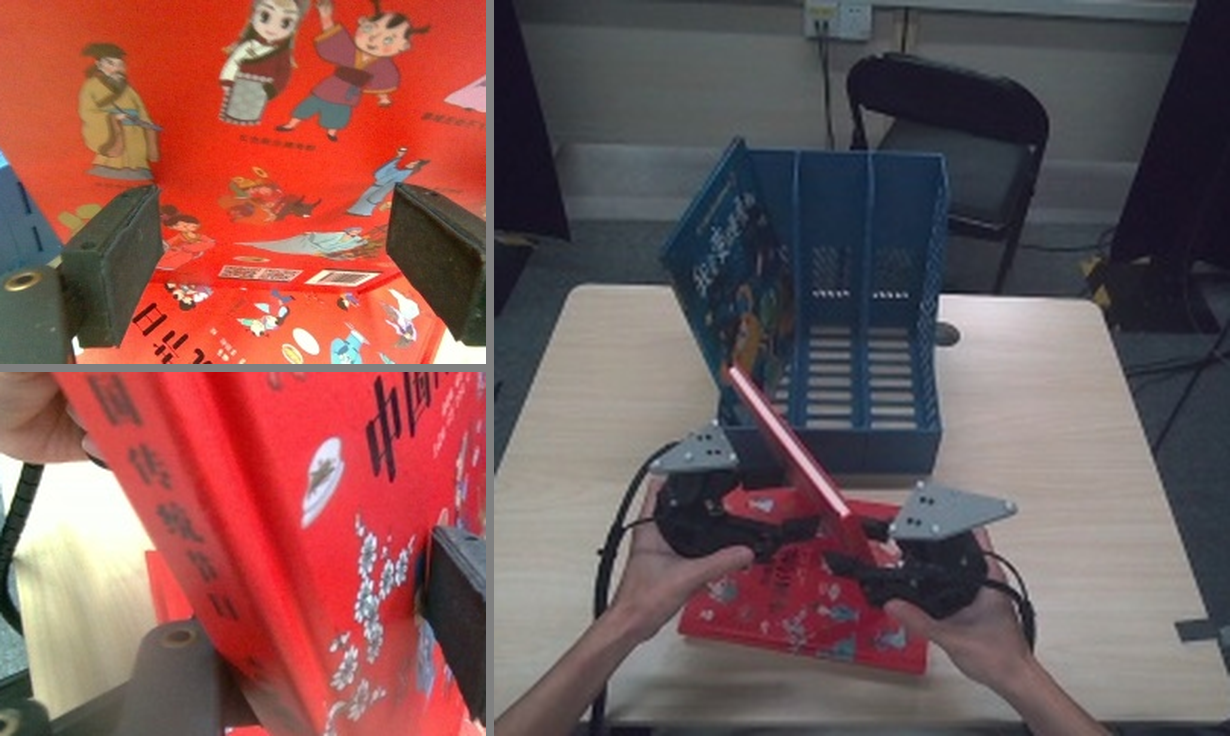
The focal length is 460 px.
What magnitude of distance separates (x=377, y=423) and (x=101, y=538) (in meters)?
0.275

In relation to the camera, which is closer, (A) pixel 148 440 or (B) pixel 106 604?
(A) pixel 148 440

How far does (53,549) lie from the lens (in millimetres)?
327

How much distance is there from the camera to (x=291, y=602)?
0.222 feet

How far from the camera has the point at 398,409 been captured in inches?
3.35

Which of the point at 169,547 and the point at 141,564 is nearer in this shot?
the point at 169,547

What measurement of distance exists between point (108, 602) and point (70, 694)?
5.7 cm

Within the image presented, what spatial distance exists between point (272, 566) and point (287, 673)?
0.015 m

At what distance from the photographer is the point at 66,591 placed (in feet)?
0.986

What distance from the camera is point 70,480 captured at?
37.5 centimetres

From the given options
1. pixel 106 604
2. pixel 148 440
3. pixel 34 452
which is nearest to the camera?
pixel 148 440

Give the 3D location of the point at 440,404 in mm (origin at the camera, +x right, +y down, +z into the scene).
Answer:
(49, -37, 106)

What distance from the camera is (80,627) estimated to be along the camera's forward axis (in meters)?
0.280

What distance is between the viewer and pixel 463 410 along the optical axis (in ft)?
0.409

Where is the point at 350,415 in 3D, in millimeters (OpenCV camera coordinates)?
(17, -22, 70)

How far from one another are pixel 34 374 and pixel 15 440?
45mm

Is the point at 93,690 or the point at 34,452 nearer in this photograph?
the point at 34,452

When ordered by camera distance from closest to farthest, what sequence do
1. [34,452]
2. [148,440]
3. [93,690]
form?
[148,440]
[34,452]
[93,690]

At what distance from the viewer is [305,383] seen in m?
0.059

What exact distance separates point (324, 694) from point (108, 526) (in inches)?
10.99

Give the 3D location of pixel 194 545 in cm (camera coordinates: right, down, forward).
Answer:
(-0.6, -0.1, 6.3)

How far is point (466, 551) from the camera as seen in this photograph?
0.271 ft
